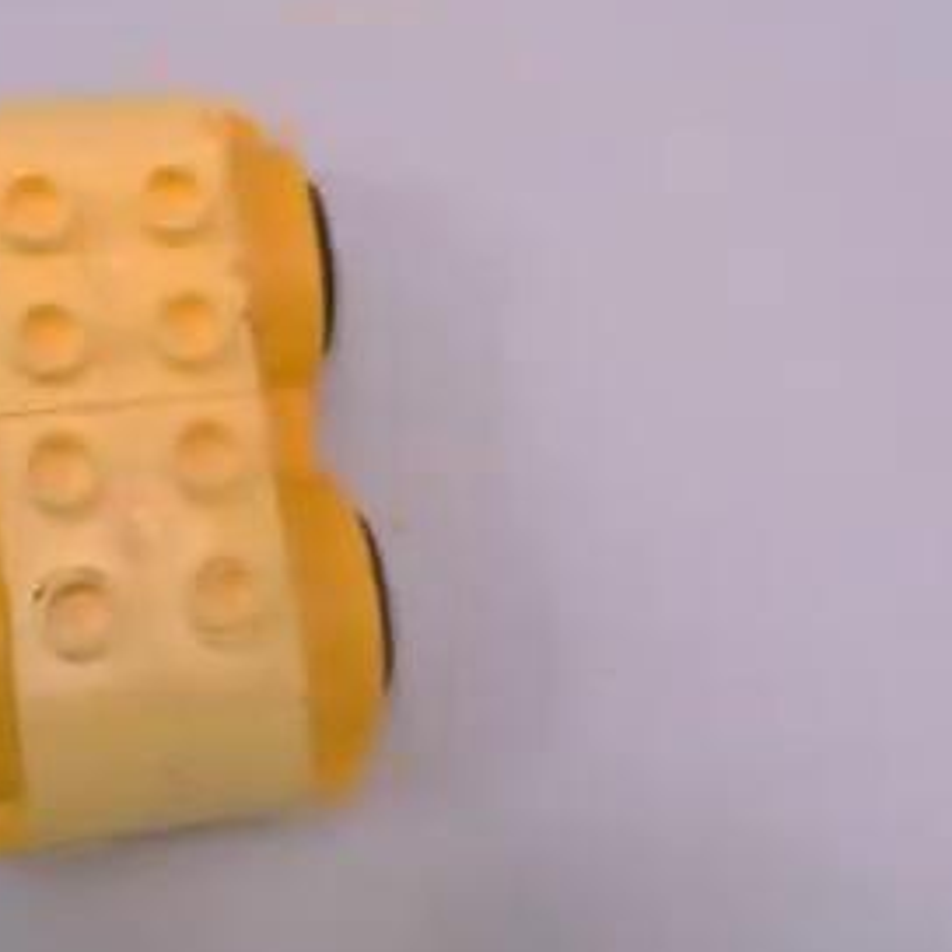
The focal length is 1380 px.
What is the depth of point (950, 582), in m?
0.216
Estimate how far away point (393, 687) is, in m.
0.196
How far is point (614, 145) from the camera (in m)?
0.227
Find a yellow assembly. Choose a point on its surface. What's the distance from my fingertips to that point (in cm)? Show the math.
Where the fingertips would meet: pixel (350, 935), depth ~ 9.5 cm
Yellow assembly: pixel (138, 610), depth ~ 15.2 cm
Forward = object depth - fingertip depth = 15.2 - 9.5 = 5.7 cm
Right of the fingertips ~ -2.3 cm
Down from the fingertips ~ -1.5 cm
Distance = sqrt(forward**2 + right**2 + down**2) = sqrt(5.7**2 + (-2.3)**2 + (-1.5)**2) = 6.3 cm
